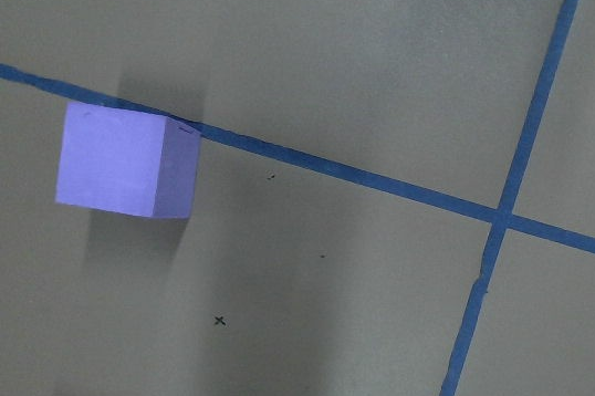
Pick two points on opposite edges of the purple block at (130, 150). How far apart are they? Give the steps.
Real span: about 5.8 cm
Edge pixels: (121, 212), (136, 112)
Span in pixels = sqrt((136 - 121)^2 + (212 - 112)^2) = 101 px
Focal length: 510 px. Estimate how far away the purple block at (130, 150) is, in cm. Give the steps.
Distance from the camera = focal length * real span / span in pixels = 510 * 5.8 / 101 = 29.3 cm
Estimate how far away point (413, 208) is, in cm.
34.9
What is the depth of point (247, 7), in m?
0.348
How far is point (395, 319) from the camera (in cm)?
35.2
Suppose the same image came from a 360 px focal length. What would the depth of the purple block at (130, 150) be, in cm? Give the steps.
Distance from the camera = focal length * real span / span in pixels = 360 * 5.8 / 101 = 20.7 cm
